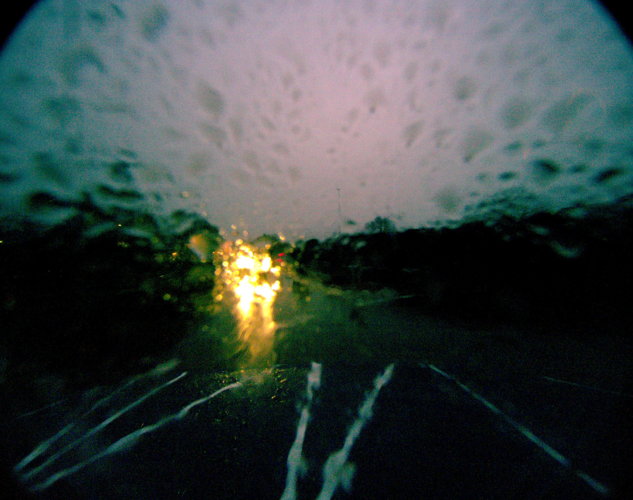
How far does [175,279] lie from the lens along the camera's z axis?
9.12 meters

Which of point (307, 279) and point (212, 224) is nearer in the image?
point (307, 279)

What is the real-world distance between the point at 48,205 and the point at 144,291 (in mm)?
14477

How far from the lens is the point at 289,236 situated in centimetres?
4986

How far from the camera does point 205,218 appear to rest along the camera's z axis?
3269 cm

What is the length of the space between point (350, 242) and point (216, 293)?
18090 mm

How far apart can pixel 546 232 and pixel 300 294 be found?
13.1 m

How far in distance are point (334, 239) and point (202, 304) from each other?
22.6 metres

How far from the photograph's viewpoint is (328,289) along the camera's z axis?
29.6 ft

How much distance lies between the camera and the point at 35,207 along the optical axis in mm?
14076

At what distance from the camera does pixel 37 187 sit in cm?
301

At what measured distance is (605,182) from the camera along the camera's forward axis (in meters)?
23.7

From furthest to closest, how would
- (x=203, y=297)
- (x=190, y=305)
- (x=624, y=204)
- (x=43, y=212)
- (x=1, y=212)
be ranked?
1. (x=624, y=204)
2. (x=43, y=212)
3. (x=1, y=212)
4. (x=203, y=297)
5. (x=190, y=305)

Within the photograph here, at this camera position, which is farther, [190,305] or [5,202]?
[5,202]

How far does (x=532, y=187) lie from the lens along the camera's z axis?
3346 cm

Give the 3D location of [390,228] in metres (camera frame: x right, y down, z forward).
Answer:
(24.21, -7.94, 74.03)

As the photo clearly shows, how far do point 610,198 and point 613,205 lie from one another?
3.36ft

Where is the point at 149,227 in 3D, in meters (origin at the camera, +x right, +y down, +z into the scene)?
(-11.57, -1.72, 15.27)

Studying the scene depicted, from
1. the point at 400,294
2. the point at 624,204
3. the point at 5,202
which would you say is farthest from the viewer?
the point at 624,204

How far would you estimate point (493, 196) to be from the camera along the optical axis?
37086 millimetres

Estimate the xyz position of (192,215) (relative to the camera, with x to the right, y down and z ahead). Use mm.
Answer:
(-17234, -5115, 30644)

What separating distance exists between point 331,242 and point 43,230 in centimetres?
2448

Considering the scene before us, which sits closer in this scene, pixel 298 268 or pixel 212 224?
pixel 298 268
